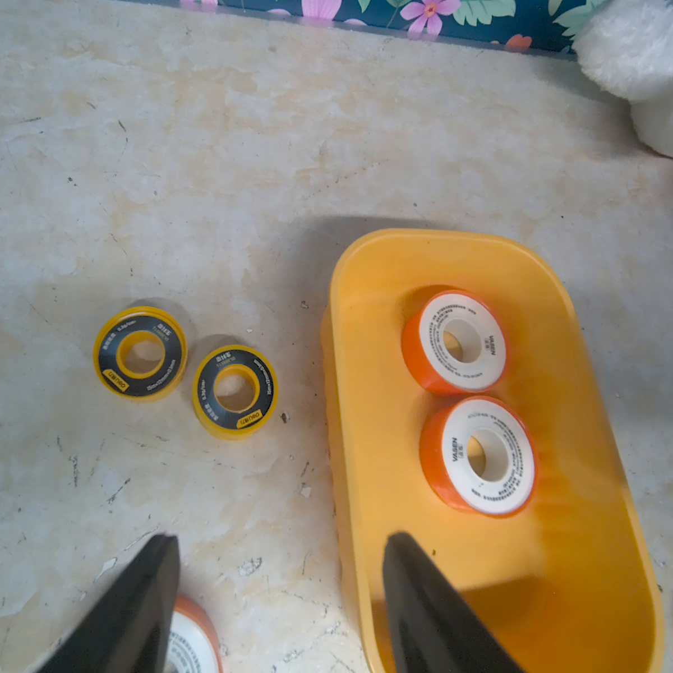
Operator: How far in the gripper's pointing direction does the sealing tape spool located at (497, 492) lie beyond the fingertips (centimeters)? A rough figure will do.
Robot: Approximately 10 centimetres.
Operator: Could you tell me how far to the left or right the sealing tape spool located at (497, 492) is from the fingers (centimeters)? A rough figure will do.
Robot: Right: 13 centimetres.
